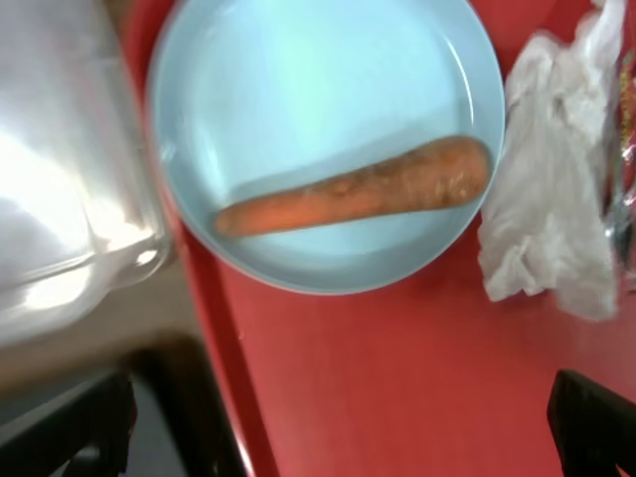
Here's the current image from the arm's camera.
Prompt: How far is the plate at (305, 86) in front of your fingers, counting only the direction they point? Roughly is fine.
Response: 18cm

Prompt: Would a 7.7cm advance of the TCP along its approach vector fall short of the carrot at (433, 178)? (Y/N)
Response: Y

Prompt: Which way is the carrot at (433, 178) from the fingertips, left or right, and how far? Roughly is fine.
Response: Right by 4cm

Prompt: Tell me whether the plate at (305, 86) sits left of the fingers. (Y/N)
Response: Y

